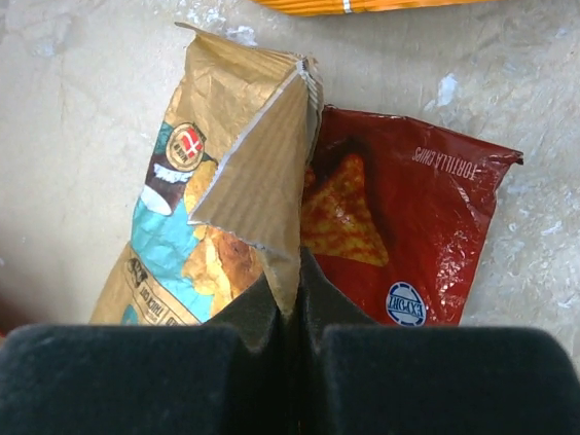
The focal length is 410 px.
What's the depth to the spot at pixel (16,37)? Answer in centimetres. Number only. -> 30.3
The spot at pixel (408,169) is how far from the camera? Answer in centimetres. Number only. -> 19.2
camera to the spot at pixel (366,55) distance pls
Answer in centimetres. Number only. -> 21.5
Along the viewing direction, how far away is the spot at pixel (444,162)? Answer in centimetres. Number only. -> 18.5
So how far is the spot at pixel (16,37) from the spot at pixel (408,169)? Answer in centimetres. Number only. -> 30.8
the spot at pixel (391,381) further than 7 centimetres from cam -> no
